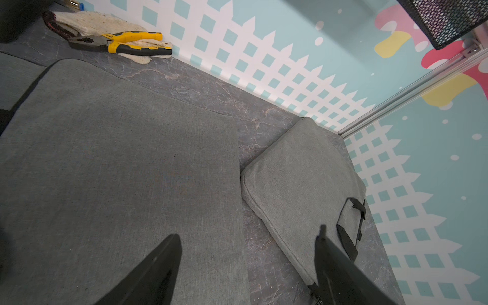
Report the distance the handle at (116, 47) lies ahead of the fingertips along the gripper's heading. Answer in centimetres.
32.3 cm
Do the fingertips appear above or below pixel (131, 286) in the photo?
above
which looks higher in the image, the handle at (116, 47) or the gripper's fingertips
the handle at (116, 47)
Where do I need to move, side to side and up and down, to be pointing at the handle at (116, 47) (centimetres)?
25.5 cm to the left, 10.4 cm up
